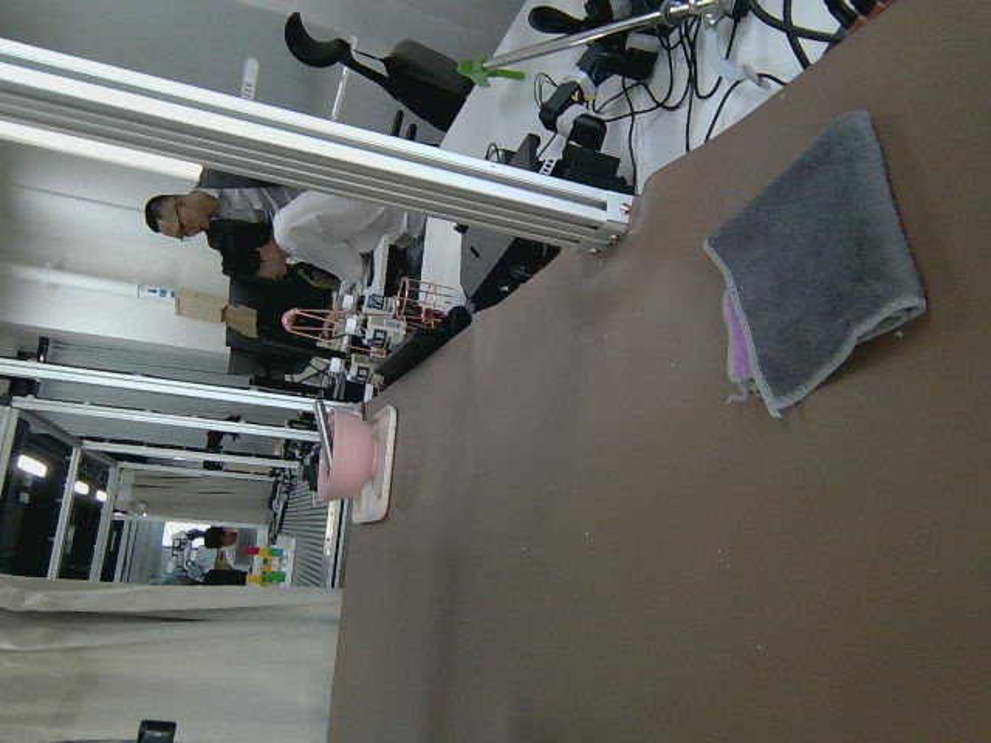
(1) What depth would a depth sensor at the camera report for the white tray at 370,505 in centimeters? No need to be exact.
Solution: It's roughly 144 cm from the lens.
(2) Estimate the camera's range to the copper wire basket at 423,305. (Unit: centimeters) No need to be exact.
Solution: The depth is 150 cm.
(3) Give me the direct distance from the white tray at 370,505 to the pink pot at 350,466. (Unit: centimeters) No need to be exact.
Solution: About 9 cm, straight-line.
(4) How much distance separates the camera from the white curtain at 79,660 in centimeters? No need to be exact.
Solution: The depth is 190 cm.
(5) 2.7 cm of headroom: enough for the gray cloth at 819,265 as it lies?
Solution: Yep
